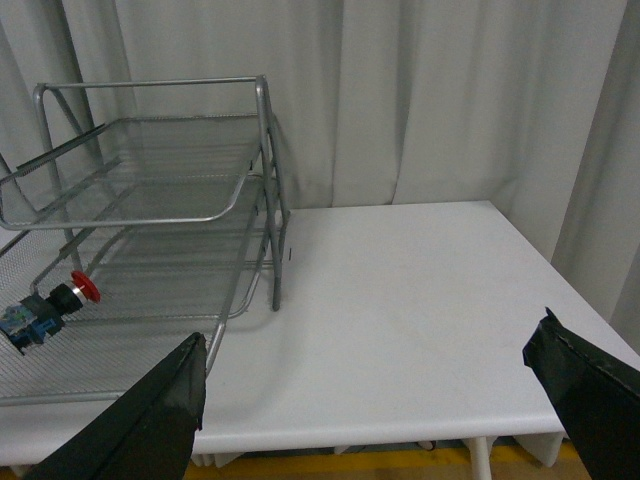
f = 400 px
Which direction, left or right, would a camera pan that heads toward the button at [45, 304]? left
Would panning the wrist camera slightly left bring the button at [45, 304] nearer the image centre? yes
